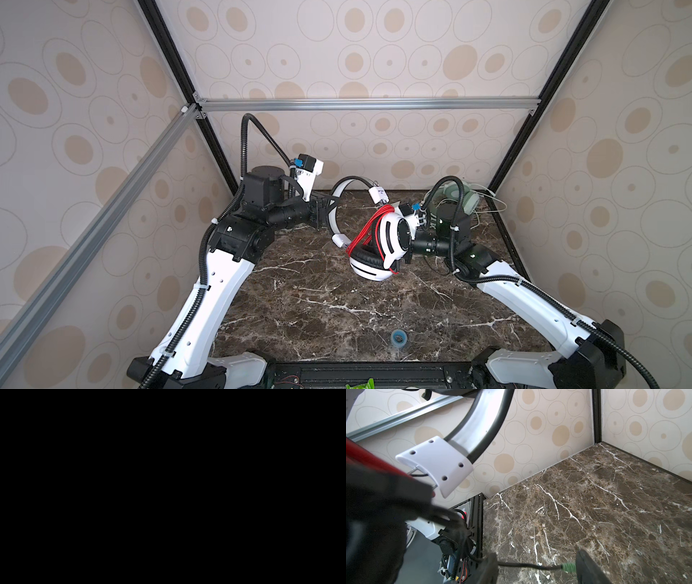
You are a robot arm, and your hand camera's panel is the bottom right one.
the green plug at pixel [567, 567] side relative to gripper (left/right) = right
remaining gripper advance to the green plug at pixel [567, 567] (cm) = 17
